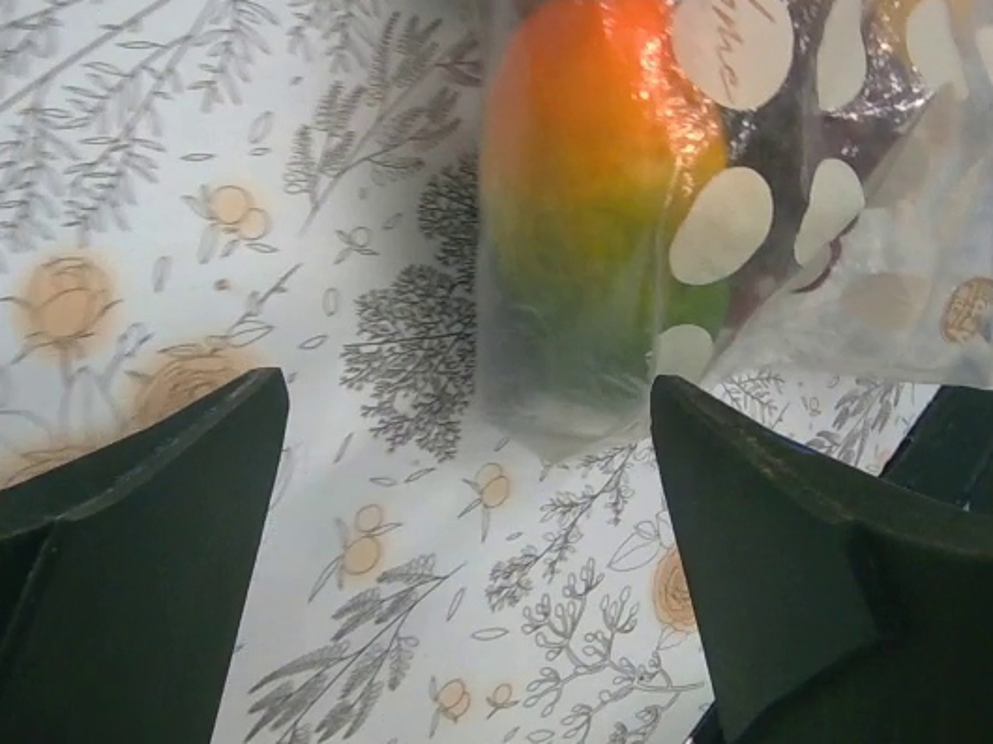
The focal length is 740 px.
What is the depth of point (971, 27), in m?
0.211
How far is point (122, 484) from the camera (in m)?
0.087
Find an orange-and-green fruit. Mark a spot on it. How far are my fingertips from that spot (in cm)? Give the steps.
Where the fingertips would meet: pixel (465, 390), depth ~ 14.9 cm
Orange-and-green fruit: pixel (602, 139), depth ~ 15.3 cm
Forward = object depth - fingertip depth = 15.3 - 14.9 = 0.4 cm
Right of the fingertips ~ 2.8 cm
Down from the fingertips ~ -5.2 cm
Distance = sqrt(forward**2 + right**2 + down**2) = sqrt(0.4**2 + 2.8**2 + (-5.2)**2) = 5.9 cm
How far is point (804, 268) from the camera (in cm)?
19.3
